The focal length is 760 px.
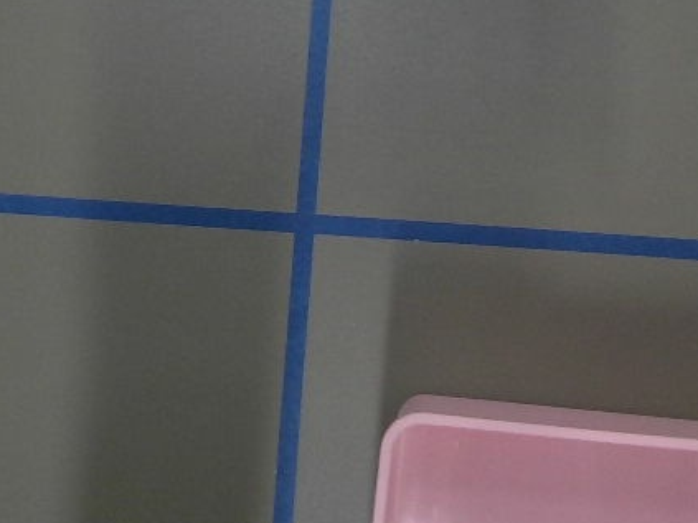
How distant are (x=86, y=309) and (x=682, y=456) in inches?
11.98

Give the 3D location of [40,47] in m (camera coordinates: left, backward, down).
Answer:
(0.160, -0.393, -0.112)

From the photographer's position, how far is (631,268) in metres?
0.378

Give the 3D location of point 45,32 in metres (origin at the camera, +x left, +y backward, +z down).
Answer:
(0.158, -0.393, -0.119)

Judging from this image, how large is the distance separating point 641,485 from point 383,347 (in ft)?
0.465

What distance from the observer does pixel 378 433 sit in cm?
38.3

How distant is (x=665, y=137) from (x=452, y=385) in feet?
0.535

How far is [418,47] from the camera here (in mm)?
384

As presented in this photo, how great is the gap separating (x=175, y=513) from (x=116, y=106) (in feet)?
0.684

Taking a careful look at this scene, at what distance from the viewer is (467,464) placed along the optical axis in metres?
0.378

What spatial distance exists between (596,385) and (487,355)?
55 mm

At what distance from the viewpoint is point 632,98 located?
14.91 inches

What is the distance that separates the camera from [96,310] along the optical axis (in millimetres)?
390

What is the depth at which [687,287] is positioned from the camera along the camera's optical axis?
1.236 feet

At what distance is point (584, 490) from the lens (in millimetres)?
376

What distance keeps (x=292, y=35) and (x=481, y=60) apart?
9.7 centimetres

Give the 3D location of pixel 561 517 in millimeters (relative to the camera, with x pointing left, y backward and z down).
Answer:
(-104, -377, 125)

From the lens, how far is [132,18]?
39.1 cm
